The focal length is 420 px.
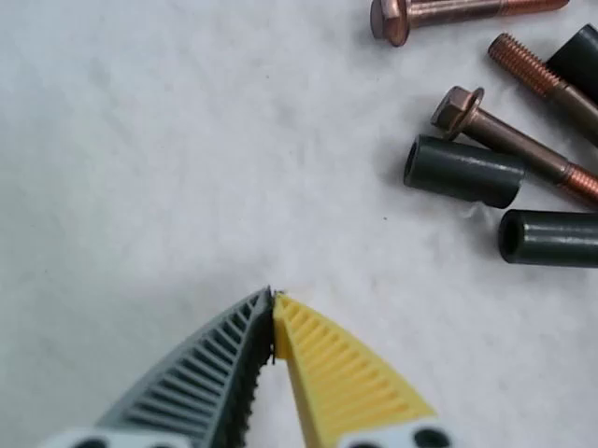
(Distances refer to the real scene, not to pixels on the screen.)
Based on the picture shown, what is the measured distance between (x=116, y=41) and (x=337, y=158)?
99 mm

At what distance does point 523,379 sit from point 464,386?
19 millimetres

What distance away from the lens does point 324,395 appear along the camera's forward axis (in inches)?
3.50

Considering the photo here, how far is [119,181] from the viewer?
0.154m

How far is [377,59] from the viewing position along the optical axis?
0.160 metres

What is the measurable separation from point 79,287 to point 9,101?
80 mm

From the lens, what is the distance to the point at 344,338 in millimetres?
108

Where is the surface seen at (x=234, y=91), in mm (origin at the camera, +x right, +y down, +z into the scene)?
(-25, -50, 160)

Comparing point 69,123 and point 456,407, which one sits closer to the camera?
point 456,407

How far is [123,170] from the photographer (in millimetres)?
155

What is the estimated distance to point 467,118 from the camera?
0.459ft

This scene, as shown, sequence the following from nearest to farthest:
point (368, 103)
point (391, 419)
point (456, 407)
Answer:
point (391, 419) < point (456, 407) < point (368, 103)

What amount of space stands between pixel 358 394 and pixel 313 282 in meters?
0.057

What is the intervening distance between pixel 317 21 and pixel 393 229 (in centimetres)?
8.7

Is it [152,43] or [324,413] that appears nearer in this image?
[324,413]

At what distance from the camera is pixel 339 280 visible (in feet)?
0.471

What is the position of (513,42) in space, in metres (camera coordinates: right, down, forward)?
(0.076, -0.065, 0.150)

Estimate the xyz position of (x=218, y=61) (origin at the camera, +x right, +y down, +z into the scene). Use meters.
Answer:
(-0.032, -0.063, 0.163)

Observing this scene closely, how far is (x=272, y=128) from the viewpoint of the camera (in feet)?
0.512

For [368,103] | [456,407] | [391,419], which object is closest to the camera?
[391,419]

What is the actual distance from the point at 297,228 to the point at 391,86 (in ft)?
0.211

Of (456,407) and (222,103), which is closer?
(456,407)

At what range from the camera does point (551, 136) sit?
152 millimetres
